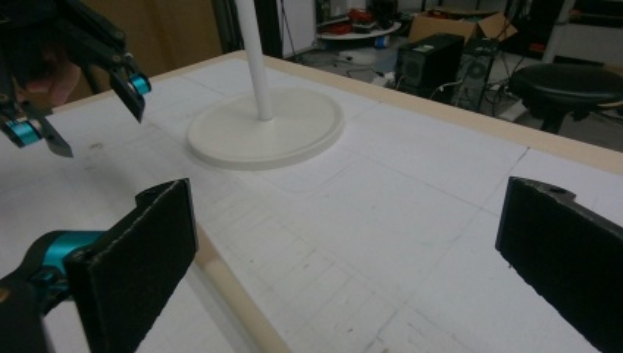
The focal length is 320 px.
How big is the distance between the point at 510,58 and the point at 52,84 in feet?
8.976

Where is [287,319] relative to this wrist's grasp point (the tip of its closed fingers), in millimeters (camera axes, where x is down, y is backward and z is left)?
(89, -99, 25)

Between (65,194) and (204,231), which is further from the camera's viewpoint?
(65,194)

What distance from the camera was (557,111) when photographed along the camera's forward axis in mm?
968

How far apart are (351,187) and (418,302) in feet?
0.427

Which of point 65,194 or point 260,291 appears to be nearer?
point 260,291

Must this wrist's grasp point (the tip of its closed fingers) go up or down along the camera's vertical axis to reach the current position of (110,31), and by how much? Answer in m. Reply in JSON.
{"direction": "up", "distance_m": 0.117}

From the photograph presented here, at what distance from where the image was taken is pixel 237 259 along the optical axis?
0.255 metres

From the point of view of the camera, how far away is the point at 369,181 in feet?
1.058

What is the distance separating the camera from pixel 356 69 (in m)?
2.423

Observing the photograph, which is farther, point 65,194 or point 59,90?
point 65,194

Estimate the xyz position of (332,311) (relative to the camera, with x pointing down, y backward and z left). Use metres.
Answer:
(0.091, -0.214, -0.014)

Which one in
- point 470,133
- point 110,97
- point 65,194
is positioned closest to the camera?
point 65,194

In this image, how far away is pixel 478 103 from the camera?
5.476 ft

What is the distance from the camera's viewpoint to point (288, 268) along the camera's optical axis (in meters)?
0.245

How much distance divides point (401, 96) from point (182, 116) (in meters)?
0.332

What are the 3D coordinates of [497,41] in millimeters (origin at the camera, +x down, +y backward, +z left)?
(-665, -1575, -924)

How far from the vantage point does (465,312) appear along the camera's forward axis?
0.677 ft

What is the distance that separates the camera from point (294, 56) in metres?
2.597

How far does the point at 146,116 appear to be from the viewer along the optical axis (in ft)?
1.591

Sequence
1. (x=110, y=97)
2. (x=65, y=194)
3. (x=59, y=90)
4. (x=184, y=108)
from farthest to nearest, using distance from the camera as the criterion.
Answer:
(x=110, y=97) > (x=184, y=108) > (x=65, y=194) > (x=59, y=90)

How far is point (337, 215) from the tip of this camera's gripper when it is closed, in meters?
0.177

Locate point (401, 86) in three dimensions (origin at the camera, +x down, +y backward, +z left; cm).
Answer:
(-48.9, -174.0, -49.4)

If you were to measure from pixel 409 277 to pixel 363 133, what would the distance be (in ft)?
0.702

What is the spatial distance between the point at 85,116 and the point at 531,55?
2.697m

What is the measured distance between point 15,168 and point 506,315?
53.6 centimetres

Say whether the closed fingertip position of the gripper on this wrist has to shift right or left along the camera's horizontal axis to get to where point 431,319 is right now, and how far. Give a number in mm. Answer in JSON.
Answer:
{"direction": "right", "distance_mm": 68}
